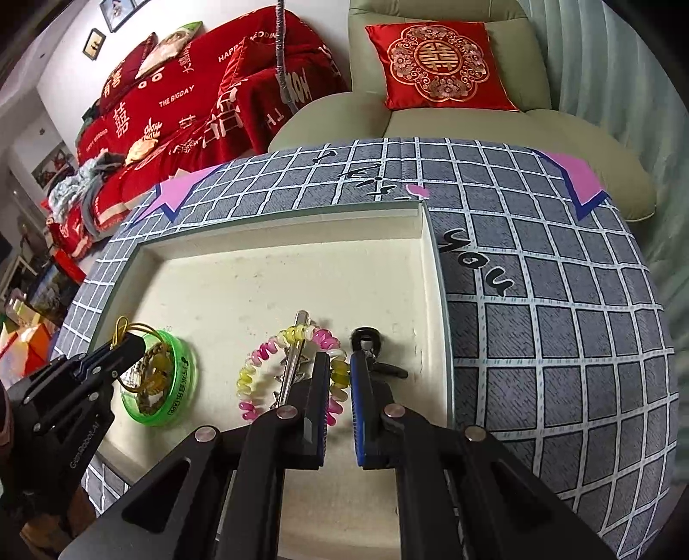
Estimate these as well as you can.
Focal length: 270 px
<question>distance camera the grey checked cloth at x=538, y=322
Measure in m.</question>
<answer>Approximately 0.136 m.</answer>
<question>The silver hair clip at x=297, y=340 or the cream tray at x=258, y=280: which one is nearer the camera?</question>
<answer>The silver hair clip.</answer>
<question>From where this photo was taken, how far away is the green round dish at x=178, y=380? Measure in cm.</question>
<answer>Approximately 15.3 cm.</answer>
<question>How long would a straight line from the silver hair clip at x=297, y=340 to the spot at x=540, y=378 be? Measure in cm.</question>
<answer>Approximately 15.0 cm.</answer>
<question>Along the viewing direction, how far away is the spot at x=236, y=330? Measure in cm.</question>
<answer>Approximately 17.9 cm.</answer>
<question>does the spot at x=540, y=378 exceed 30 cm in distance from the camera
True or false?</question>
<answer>False.</answer>
